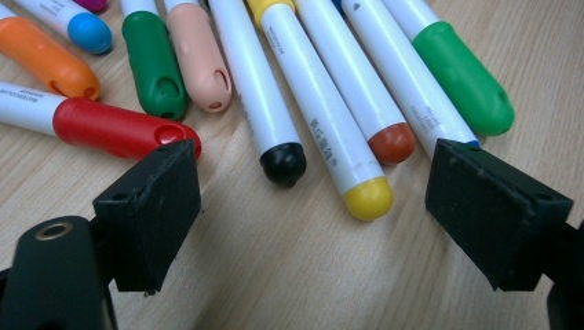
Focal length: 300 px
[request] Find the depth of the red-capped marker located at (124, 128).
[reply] 0.096m
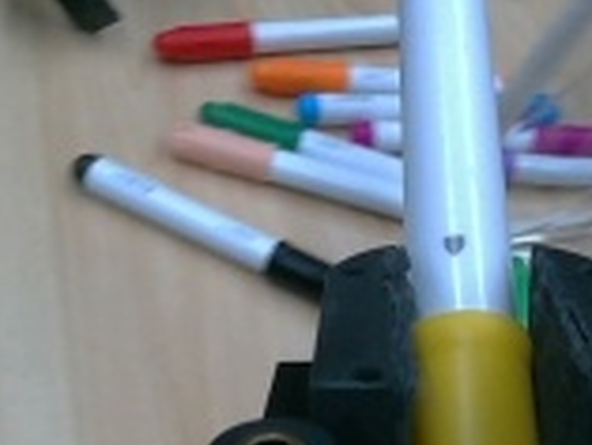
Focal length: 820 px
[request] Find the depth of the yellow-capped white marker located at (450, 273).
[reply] 0.112m
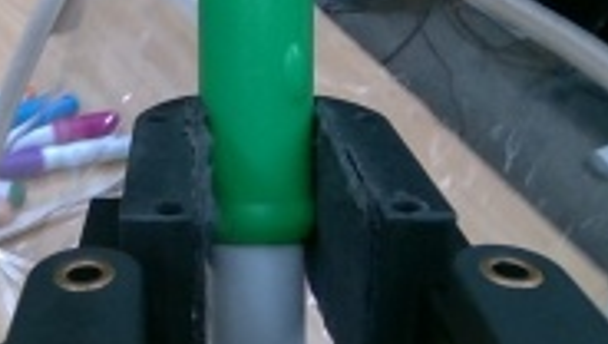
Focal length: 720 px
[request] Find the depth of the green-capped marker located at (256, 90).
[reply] 0.097m
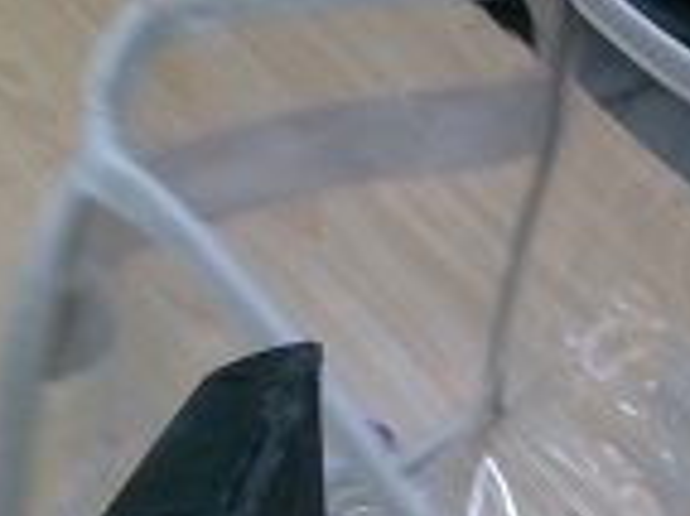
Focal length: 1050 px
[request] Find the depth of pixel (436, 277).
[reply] 0.464m
